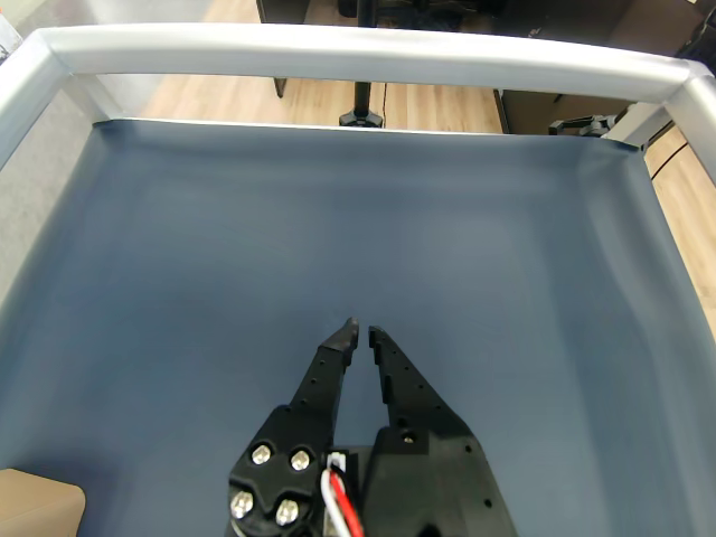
<question>From this vantage point, how far off is the spot at (481, 295), in metres?</question>
<answer>Approximately 0.261 m</answer>
<question>I want to know how far the spot at (561, 356) is from the spot at (139, 133). Use metres.</question>
<answer>Approximately 0.506 m</answer>
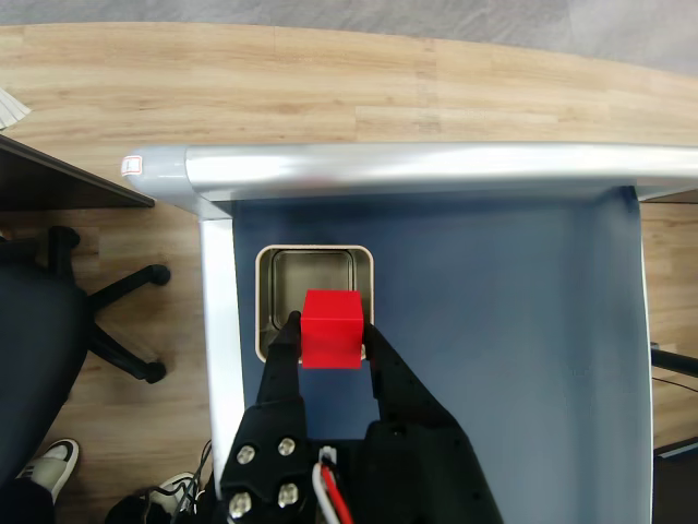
<question>From this vantage point, how far off is the spot at (113, 442), in metres?</question>
<answer>Approximately 0.773 m</answer>
<question>I want to know how far the spot at (168, 170) is from the spot at (590, 193). Use metres.</question>
<answer>Approximately 0.402 m</answer>
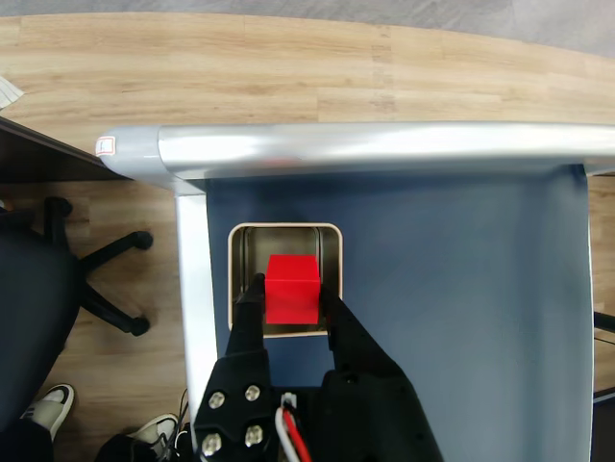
<question>From this vantage point, how far off is the spot at (394, 194), in metres?</question>
<answer>Approximately 0.259 m</answer>
<question>I want to know how far the spot at (84, 353) is from the spot at (86, 103). Use metres.</question>
<answer>Approximately 0.824 m</answer>
